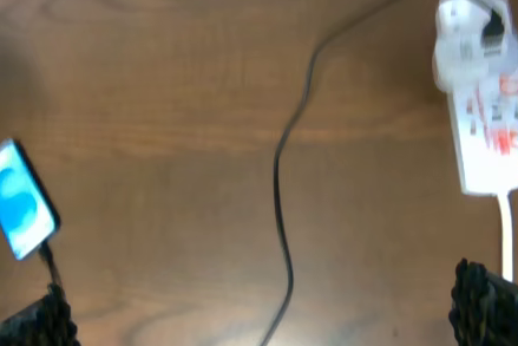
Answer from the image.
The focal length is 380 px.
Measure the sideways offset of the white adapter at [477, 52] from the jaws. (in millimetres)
right: 208 mm
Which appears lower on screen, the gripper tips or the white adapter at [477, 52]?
the gripper tips
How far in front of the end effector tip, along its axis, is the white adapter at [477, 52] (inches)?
11.5 in
